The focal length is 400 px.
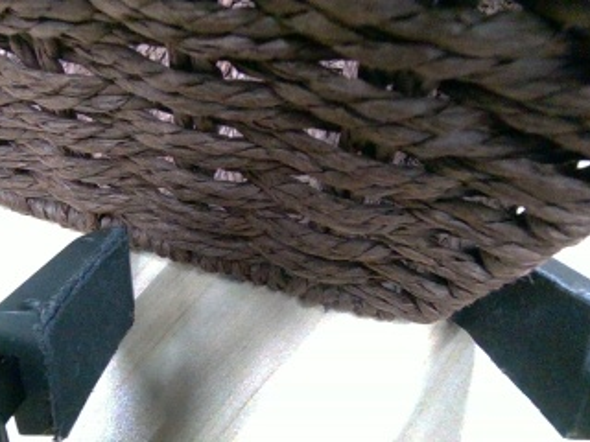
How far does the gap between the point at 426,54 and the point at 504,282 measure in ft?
0.153

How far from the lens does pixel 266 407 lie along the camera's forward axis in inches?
4.37

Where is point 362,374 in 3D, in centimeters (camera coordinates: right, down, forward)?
(1.9, 4.4, 11.7)

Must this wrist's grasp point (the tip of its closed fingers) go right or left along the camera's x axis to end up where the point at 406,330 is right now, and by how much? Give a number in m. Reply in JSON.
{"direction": "right", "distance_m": 0.034}

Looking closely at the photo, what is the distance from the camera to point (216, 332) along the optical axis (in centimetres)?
11.8

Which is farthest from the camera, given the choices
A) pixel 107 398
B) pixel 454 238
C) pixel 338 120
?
pixel 107 398

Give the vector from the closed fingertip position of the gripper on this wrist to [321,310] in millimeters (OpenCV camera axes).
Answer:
(9, 20, 9)

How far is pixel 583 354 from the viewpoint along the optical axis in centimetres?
7.0

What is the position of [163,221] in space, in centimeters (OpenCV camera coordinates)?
(-3.7, 0.0, 10.8)

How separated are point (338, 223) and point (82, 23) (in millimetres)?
61

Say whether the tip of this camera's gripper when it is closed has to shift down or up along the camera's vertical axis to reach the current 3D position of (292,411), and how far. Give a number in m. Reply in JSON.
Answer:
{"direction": "down", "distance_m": 0.046}

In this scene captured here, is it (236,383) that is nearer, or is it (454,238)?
(454,238)

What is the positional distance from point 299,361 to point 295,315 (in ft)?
0.044

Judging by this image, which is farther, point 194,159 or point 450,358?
point 450,358

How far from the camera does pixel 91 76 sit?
72mm

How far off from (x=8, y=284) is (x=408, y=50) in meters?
0.127

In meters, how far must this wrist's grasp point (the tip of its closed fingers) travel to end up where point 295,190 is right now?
0.032

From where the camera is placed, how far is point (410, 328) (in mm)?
123

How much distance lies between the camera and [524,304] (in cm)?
8.1

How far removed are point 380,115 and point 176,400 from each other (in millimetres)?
94

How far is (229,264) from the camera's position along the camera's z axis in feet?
0.385

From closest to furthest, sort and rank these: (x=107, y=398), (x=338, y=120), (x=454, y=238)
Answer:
(x=338, y=120) → (x=454, y=238) → (x=107, y=398)

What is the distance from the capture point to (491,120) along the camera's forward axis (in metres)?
0.058

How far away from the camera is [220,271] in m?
0.120

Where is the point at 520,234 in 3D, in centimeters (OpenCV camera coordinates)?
(3.8, 0.2, 7.2)

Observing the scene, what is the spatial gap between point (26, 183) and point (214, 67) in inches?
3.07

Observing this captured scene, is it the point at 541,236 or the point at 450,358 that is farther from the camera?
the point at 450,358
